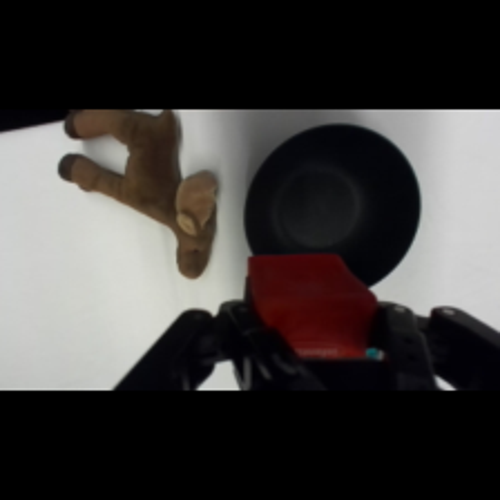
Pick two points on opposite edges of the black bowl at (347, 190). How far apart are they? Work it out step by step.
Real size ≈ 16.9 cm
Edges: (258, 176), (417, 221)
Apparent size = √((417 - 258)² + (221 - 176)²) = 165 px
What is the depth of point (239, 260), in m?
0.354
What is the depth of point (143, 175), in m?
0.296
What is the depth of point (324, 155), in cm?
30.5
